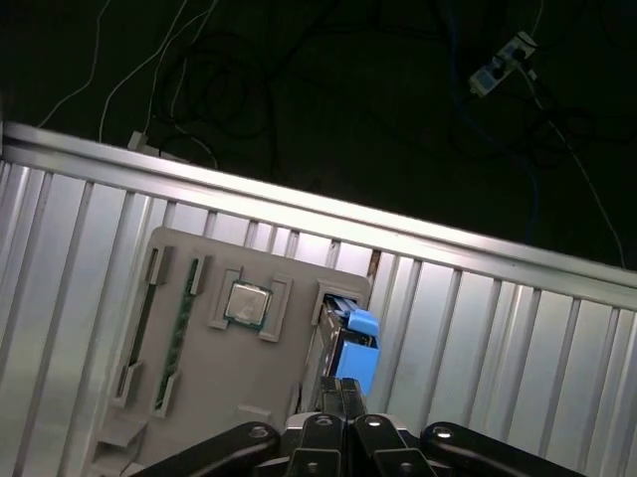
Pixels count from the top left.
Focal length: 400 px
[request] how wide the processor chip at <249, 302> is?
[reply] ~3 centimetres.
